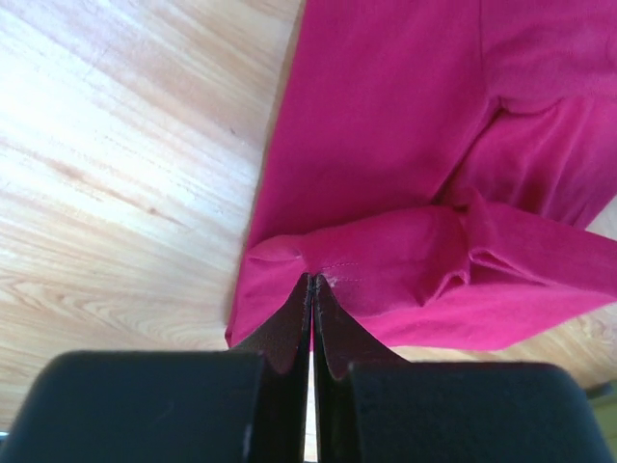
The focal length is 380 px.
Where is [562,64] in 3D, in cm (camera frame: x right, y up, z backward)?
(10.3, 7.1, -15.4)

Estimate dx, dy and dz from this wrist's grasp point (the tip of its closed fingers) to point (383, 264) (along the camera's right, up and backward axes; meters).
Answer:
(0.031, 0.007, -0.014)

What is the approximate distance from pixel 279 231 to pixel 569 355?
1.290ft

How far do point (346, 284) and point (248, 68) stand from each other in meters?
0.095

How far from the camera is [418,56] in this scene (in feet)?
0.514

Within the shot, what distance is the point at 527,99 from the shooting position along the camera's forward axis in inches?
6.57

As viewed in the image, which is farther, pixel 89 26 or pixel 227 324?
pixel 227 324

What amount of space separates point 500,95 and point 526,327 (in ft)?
0.460

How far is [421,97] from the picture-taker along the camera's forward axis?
0.167 meters

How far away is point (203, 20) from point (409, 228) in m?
0.117

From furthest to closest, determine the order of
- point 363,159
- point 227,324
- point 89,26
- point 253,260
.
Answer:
point 227,324 > point 253,260 > point 363,159 > point 89,26

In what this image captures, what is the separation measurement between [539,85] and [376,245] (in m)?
0.098

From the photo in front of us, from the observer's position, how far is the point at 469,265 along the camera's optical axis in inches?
6.55

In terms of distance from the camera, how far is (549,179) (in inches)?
7.94

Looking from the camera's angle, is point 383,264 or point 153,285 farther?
point 153,285

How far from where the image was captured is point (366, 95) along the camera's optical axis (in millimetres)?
163

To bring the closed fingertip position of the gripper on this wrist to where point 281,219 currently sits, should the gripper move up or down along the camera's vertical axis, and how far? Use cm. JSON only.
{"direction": "up", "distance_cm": 2.8}

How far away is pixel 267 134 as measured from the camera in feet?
0.552

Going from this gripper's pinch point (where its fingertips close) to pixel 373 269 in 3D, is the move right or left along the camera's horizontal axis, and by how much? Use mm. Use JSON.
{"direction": "right", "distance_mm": 26}

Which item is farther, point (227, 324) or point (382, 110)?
point (227, 324)

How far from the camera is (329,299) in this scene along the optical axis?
4.57 inches

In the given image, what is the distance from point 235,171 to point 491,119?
0.125m

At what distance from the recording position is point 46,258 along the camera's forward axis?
0.188 meters

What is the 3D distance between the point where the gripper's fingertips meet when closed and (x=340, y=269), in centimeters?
1.4

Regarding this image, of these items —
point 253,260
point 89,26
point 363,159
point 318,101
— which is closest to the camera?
point 89,26

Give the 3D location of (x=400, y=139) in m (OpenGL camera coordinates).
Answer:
(0.040, 0.045, -0.177)

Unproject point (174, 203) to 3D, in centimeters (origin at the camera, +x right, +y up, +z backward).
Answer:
(-6.8, 1.5, -18.2)
